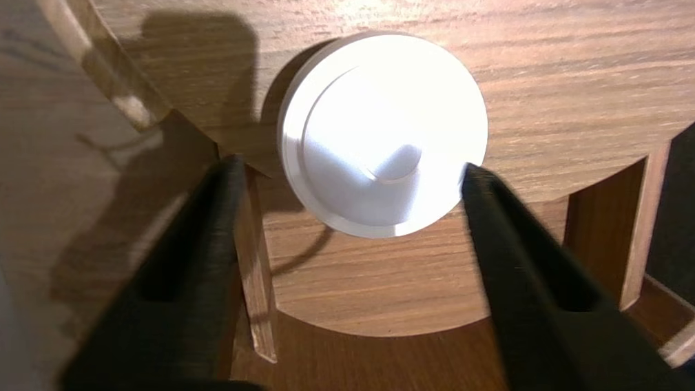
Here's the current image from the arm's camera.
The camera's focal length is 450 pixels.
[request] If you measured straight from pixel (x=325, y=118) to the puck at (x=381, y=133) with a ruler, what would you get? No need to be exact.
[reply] 2 centimeters
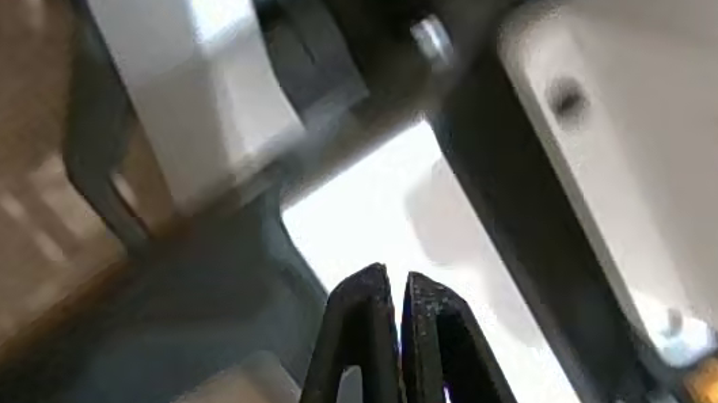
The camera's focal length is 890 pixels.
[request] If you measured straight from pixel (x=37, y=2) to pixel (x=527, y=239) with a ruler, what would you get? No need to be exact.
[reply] 59 centimeters
